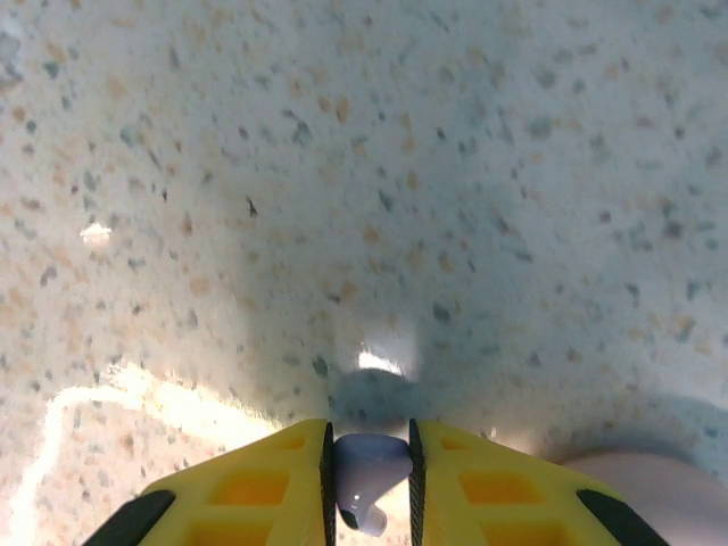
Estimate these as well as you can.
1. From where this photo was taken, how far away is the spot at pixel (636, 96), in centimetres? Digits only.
6.4
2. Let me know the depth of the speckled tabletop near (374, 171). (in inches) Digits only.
2.8
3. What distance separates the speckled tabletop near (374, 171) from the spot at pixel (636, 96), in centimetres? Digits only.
4.0
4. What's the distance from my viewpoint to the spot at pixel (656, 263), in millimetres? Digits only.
76
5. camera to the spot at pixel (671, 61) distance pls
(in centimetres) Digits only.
6.2
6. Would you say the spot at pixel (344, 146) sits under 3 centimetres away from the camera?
No.
